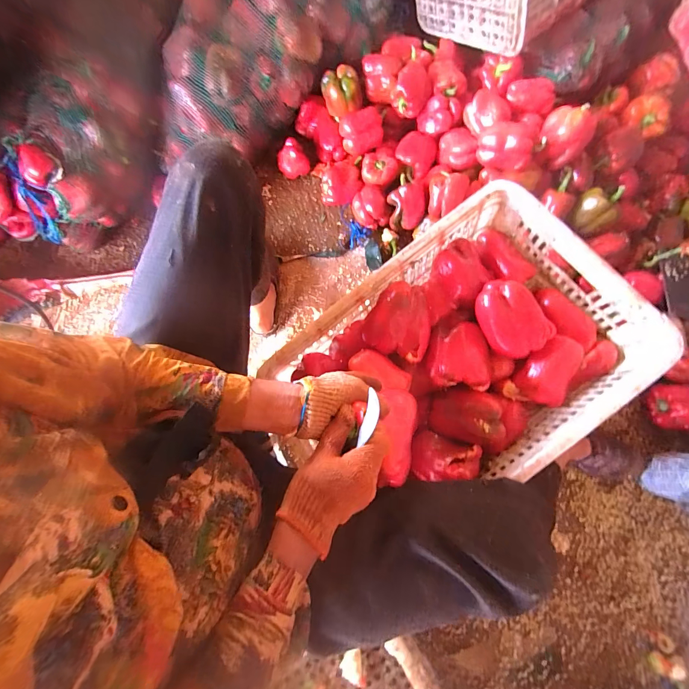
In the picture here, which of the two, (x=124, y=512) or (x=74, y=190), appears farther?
(x=74, y=190)

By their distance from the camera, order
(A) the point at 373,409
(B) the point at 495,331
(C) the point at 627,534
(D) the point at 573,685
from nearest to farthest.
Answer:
1. (A) the point at 373,409
2. (B) the point at 495,331
3. (D) the point at 573,685
4. (C) the point at 627,534

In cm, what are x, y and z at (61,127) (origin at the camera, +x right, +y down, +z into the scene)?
(-59.6, -45.7, 74.7)

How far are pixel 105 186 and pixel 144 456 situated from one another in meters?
0.722

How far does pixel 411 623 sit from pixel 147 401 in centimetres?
37.1

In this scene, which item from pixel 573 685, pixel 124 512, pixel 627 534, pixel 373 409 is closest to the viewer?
pixel 124 512

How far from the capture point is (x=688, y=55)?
77.0 cm

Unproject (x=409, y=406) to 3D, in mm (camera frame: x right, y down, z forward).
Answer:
(89, 84, 482)

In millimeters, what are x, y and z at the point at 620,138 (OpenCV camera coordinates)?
(636, -474, 816)

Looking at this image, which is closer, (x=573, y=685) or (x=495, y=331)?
(x=495, y=331)

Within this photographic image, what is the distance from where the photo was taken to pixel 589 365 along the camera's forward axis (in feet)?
1.873

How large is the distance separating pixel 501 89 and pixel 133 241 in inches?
39.08

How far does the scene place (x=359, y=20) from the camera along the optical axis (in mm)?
953

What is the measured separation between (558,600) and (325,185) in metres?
1.065

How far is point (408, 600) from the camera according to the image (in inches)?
15.25

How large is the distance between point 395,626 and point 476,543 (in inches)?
5.07

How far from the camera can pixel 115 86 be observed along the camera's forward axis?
75.7 centimetres

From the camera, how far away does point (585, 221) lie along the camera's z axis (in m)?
0.839

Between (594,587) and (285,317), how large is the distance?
875 millimetres

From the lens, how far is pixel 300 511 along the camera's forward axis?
35.6cm

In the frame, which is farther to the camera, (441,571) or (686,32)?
(686,32)

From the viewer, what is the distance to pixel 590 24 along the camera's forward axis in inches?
32.50

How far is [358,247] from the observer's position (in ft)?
2.957
